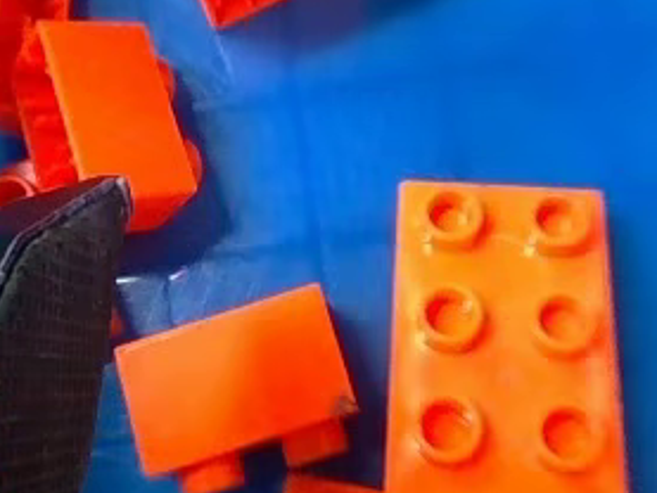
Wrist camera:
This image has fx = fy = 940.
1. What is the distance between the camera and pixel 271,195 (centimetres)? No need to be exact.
15 cm
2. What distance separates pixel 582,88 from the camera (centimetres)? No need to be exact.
15 cm
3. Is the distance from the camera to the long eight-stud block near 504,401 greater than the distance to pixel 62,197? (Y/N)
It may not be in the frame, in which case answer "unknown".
Y
